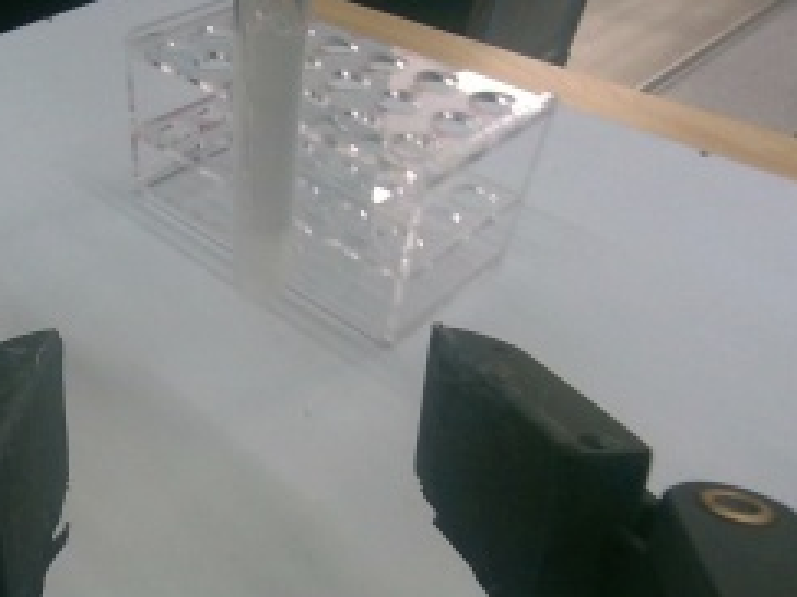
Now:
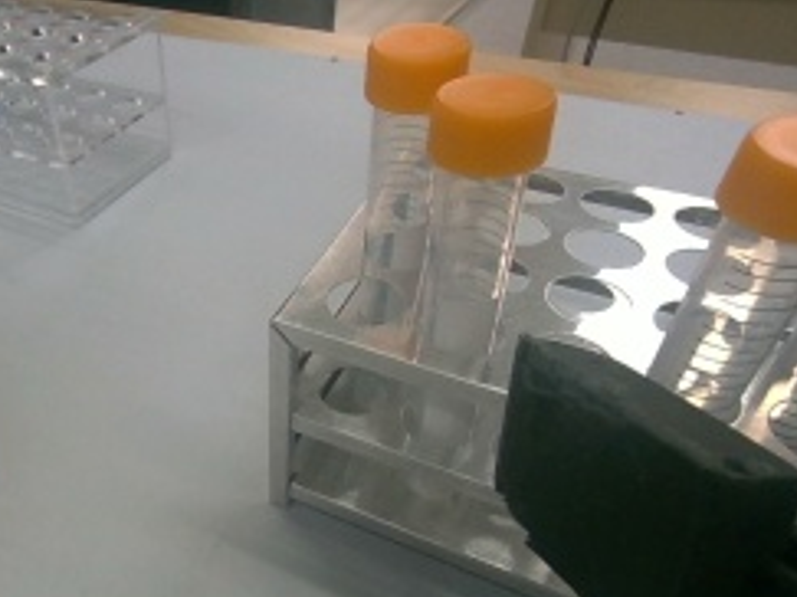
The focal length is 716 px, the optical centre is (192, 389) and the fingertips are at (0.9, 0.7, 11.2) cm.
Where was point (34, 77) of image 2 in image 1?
[400, 164]
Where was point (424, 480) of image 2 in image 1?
out of view
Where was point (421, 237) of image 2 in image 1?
out of view
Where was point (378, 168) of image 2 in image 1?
out of view
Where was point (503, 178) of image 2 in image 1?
out of view
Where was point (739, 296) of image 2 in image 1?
out of view
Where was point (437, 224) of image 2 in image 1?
out of view
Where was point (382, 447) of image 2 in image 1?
out of view
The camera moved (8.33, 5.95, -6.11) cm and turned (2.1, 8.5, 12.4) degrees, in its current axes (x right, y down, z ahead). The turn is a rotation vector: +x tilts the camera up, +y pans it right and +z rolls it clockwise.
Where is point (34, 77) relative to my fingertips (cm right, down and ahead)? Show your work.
Same point in image 1: (400, 164)
Lens distortion: small
With the camera's turn undone = (400, 164) rotated by (-2.1, -8.5, -12.4) degrees = (240, 171)
Disparity in x = 240 - 34 = 206 px
Pixels from centre = 240 - 192 = 48 px
Depth = (focal length · move right - pixels from centre · move ahead) / disparity = (716 · 8.33 - 48 · (-6.11)) / 206 = (5964.28 - (-293.28)) / 206 = 6257.56 / 206 = 30.4 cm
Right of the camera = (x - centre x) · depth / focal length = (34 - 192) · 30.4 / 716 = -6.7 cm
Down from the camera = (y - centre y) · depth / focal length = (77 - 389) · 30.4 / 716 = -13.2 cm
Offset = (right, down, depth) - fingertips = (-6.7, -13.2, 30.4) - (0.9, 0.7, 11.2) = (-7.6, -13.9, 19.2) cm
Is that point where the fingertips would close? no
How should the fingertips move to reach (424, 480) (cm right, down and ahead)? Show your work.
Same point in image 1: out of view, so can't triangulate
Depth by eye ≈ 18.1 cm
Right of the camera = (x - centre x) · depth / focal length = (424 - 192) · 18.1 / 716 = 5.9 cm
Down from the camera = (y - centre y) · depth / focal length = (480 - 389) · 18.1 / 716 = 2.3 cm
Offset = (right, down, depth) - fingertips = (5.9, 2.3, 18.1) - (0.9, 0.7, 11.2) = (5.0, 1.6, 6.9) cm
Is that point where the fingertips would close? no
